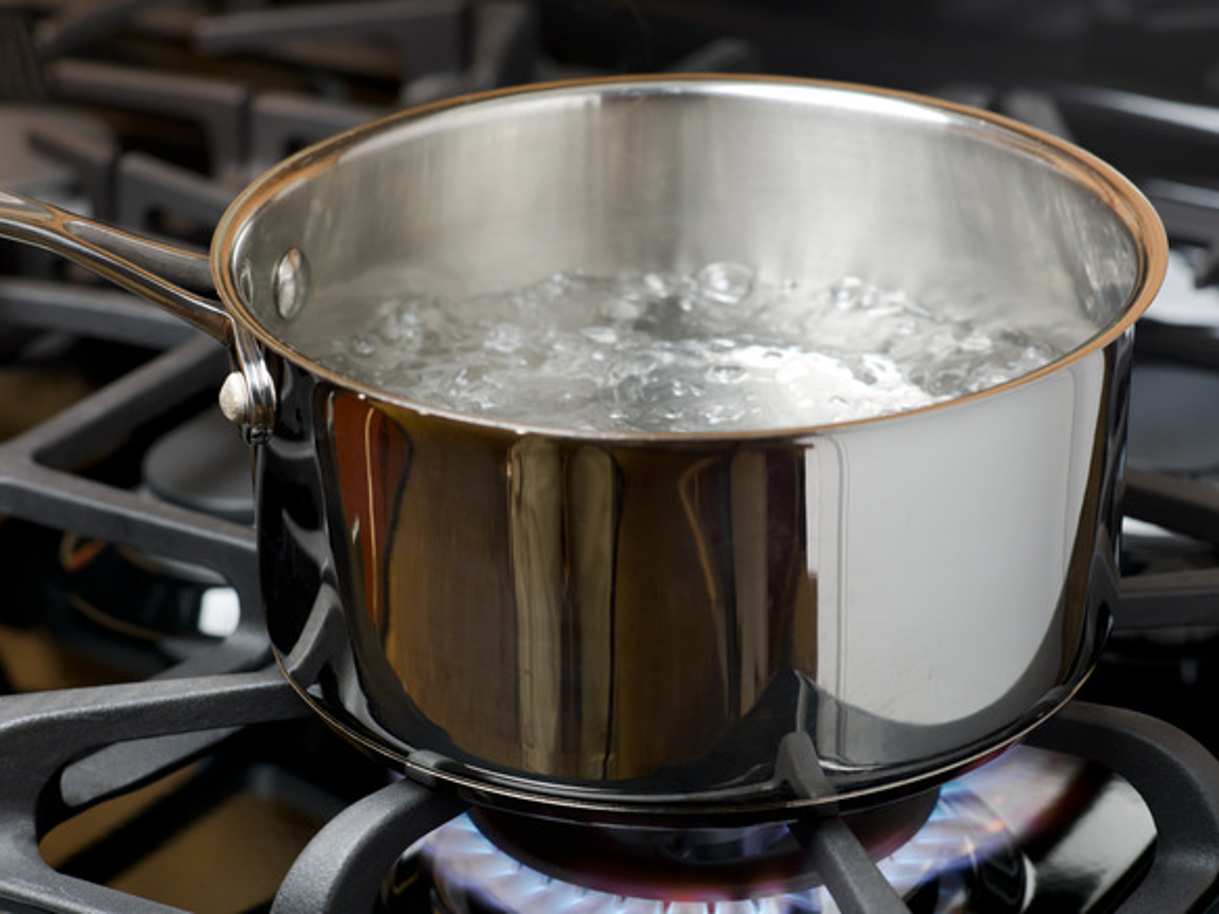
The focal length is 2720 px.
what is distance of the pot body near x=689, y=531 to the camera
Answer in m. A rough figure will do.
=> 0.52 meters
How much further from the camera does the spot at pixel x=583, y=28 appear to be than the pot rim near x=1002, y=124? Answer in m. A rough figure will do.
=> 0.31 meters
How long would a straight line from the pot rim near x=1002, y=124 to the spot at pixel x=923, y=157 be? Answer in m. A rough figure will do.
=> 0.03 meters
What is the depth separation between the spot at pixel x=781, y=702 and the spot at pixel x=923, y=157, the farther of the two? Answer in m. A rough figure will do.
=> 0.13 meters
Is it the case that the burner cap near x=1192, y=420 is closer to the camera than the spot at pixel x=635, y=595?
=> No
